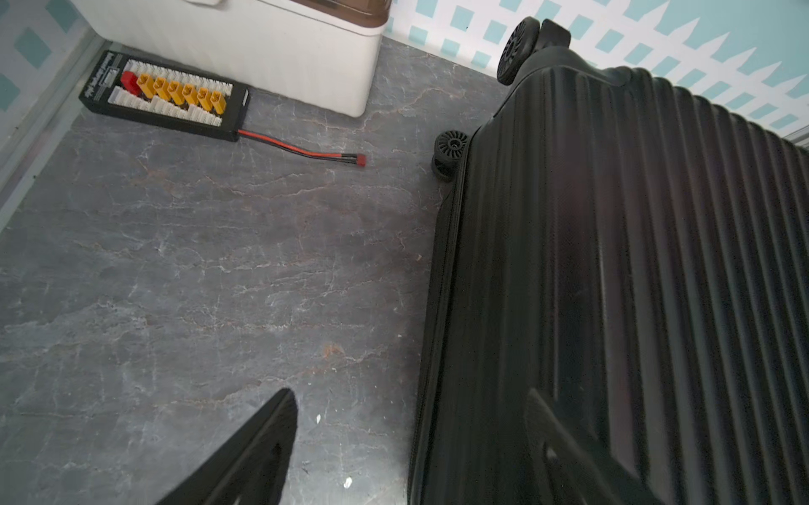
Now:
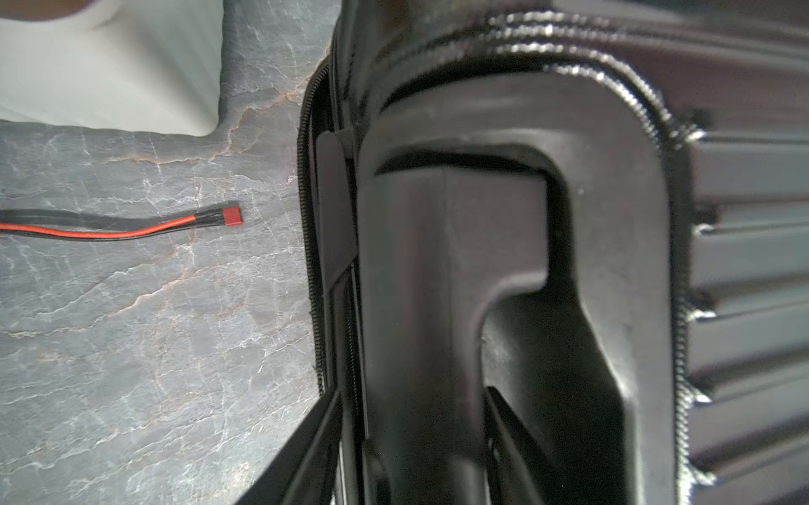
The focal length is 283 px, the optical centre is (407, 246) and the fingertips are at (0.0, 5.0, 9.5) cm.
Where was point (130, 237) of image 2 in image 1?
[308, 155]
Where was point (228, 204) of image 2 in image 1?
[359, 154]
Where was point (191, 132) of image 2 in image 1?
[351, 112]
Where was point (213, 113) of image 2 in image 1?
[365, 105]
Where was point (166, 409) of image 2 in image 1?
[300, 259]
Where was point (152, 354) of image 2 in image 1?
[300, 223]
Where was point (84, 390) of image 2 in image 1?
[259, 232]
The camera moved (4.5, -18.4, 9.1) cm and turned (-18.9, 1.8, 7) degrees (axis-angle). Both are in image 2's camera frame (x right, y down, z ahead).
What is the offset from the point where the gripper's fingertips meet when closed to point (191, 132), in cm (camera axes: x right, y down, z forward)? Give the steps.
Match in image 1: (351, 112)
Lens distortion: small, but non-square pixels can throw off triangulation
Estimated depth: about 19.9 cm
Right of the camera: about -15.2 cm
Down from the camera: about -7.5 cm
From the fingertips = (right, down, depth) - fingertips = (-15.2, -7.5, 19.9) - (0.0, 5.0, 9.5) = (-15.2, -12.5, 10.4) cm
Between the fingers? no
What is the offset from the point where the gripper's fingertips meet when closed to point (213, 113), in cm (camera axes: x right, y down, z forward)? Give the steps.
Match in image 1: (365, 105)
Lens distortion: small, but non-square pixels can throw off triangulation
Estimated depth: about 19.9 cm
Right of the camera: about -13.6 cm
Down from the camera: about -8.7 cm
From the fingertips = (right, down, depth) - fingertips = (-13.6, -8.7, 19.9) - (0.0, 5.0, 9.5) = (-13.6, -13.7, 10.4) cm
Between the fingers? no
